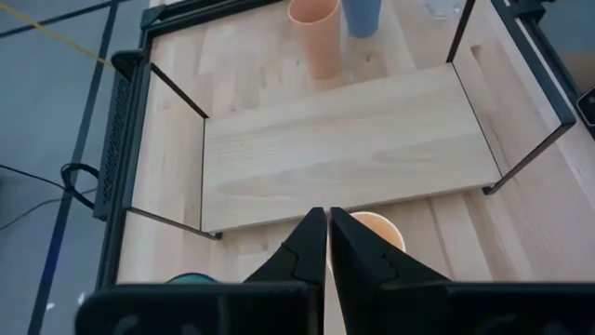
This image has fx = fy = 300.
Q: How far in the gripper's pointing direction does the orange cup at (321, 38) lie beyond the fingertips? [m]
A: Something like 0.415 m.
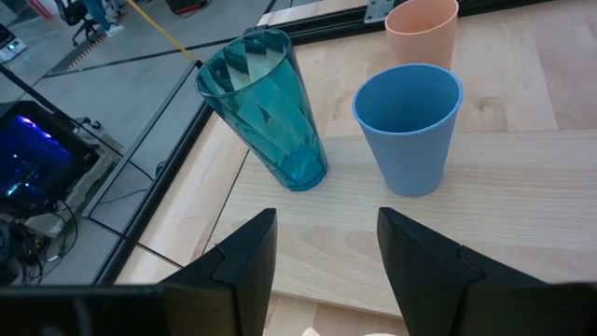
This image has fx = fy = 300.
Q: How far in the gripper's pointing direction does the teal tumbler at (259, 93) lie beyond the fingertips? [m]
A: Something like 0.144 m.
